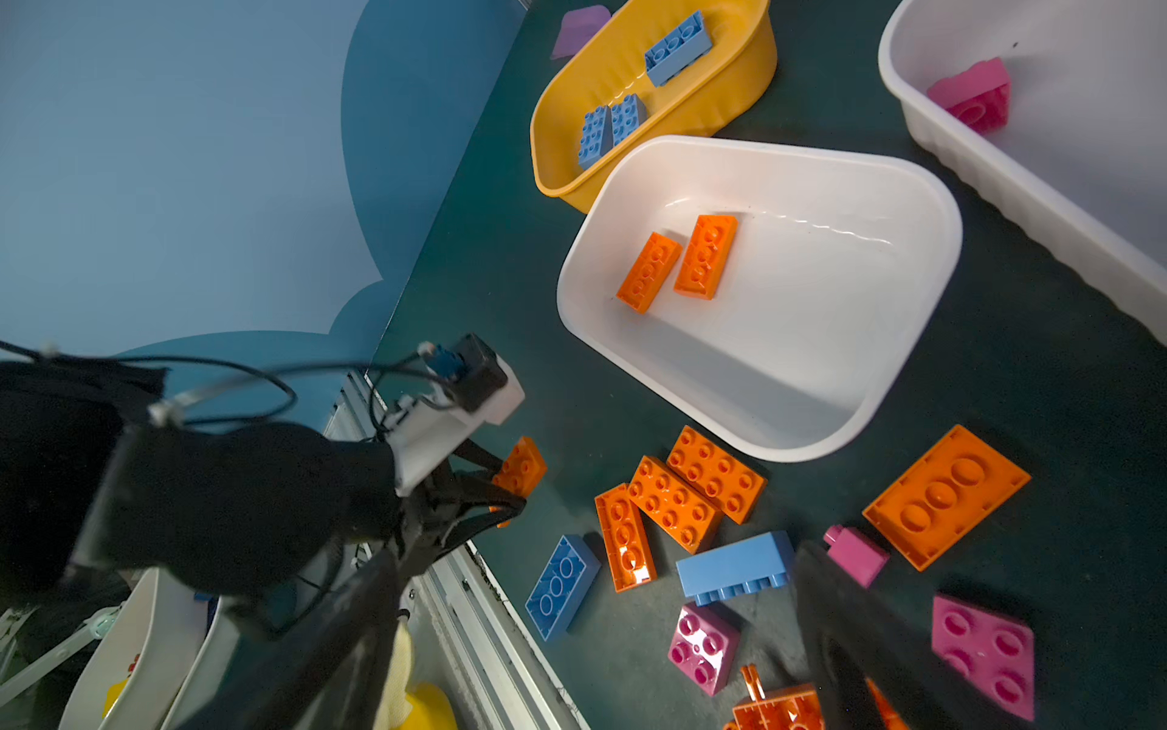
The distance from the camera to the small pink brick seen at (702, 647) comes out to 10 inches.
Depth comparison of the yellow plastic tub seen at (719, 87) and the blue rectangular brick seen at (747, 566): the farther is the yellow plastic tub.
